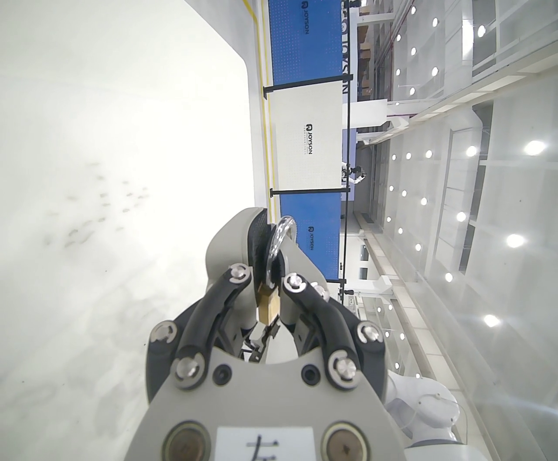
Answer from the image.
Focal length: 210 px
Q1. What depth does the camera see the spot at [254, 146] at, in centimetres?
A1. roughly 282.6 centimetres

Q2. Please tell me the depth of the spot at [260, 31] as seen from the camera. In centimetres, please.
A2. roughly 277.0 centimetres

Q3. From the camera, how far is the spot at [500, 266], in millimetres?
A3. roughly 3204 millimetres

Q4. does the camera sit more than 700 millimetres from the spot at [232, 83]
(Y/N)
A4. N

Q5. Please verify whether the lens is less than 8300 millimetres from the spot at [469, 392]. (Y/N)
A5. Y

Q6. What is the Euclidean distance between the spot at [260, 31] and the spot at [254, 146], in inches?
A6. roughly 64.3 inches

